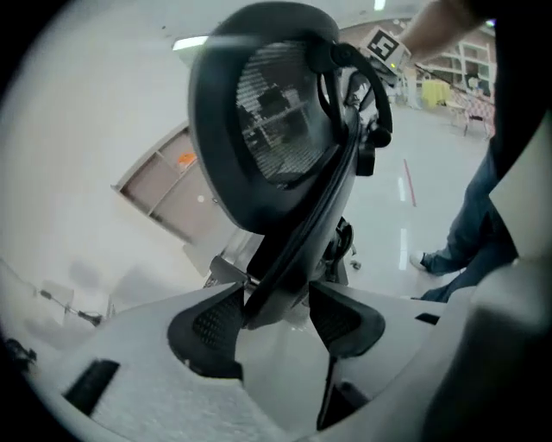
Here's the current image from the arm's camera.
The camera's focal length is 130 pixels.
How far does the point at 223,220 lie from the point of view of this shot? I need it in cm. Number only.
83.4
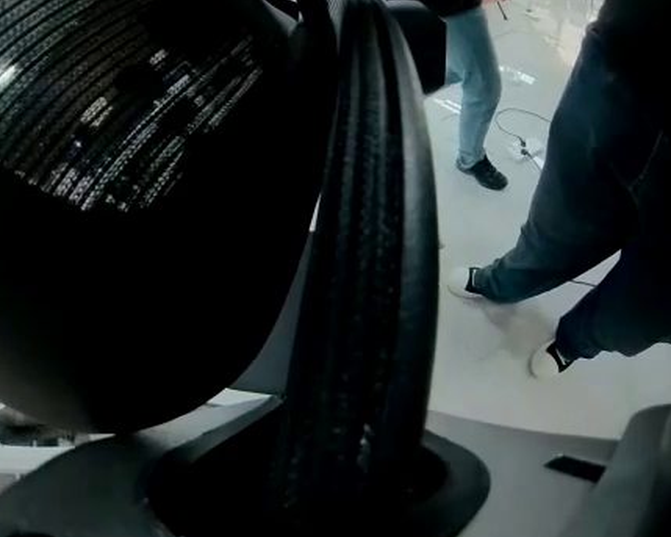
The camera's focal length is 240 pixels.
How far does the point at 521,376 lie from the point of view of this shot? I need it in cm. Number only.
73.7
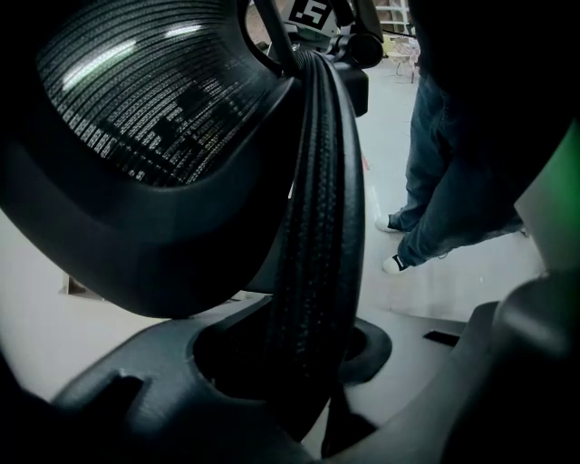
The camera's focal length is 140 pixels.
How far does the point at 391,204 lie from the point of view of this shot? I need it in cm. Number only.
91.9
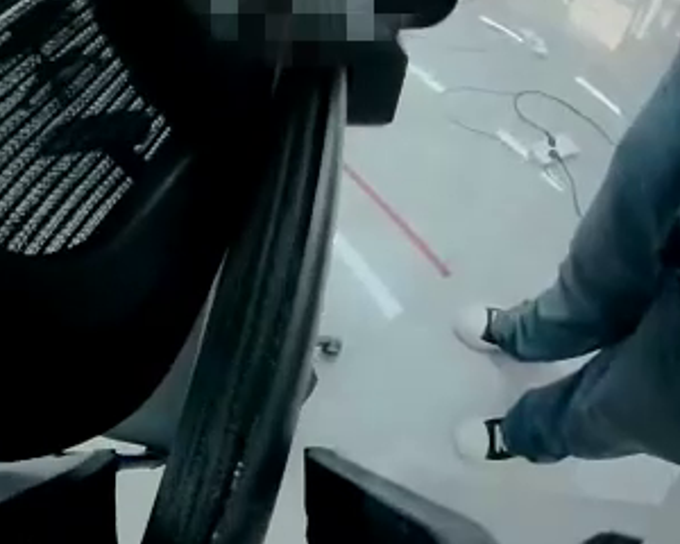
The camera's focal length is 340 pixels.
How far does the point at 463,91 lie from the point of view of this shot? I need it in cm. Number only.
162.0
